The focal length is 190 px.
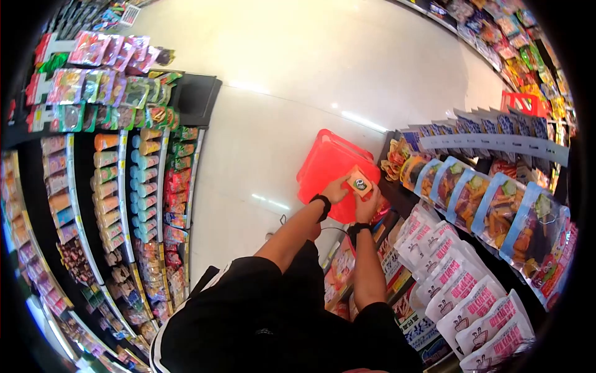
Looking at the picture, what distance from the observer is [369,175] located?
2.384 feet

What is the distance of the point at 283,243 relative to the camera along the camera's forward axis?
0.350m

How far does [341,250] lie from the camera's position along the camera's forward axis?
115.8 centimetres

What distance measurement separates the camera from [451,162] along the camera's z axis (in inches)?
13.54

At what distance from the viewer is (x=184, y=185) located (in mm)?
1301

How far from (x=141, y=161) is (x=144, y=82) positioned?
18.98 inches

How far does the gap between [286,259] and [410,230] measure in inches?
12.64

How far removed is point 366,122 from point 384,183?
873 mm

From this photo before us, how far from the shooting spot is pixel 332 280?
1.119 meters

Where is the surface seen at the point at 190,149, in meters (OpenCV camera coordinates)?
(-0.733, -0.216, 1.229)

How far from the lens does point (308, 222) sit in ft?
1.426

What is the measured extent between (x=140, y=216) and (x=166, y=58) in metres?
0.967

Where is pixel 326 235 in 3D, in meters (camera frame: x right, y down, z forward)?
(0.264, 0.434, 1.420)

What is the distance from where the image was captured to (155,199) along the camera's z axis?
103.2 centimetres

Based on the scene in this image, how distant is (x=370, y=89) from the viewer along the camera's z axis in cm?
153.9

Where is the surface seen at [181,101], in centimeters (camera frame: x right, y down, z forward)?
(-83.6, -58.6, 118.3)

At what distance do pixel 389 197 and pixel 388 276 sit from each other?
36.7cm
